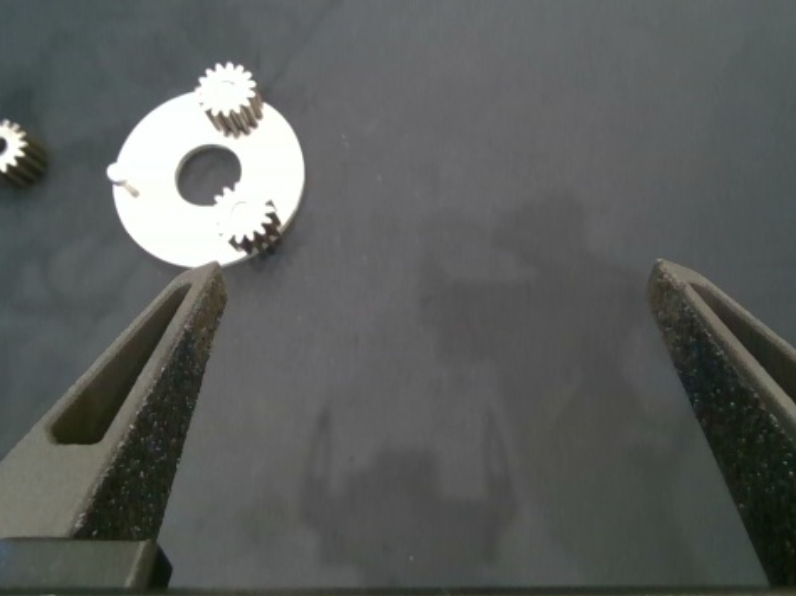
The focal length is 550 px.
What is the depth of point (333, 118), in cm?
40.6
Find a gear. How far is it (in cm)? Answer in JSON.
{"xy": [230, 99], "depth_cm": 37.4}
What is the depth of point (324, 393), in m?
0.360
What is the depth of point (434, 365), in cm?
36.1
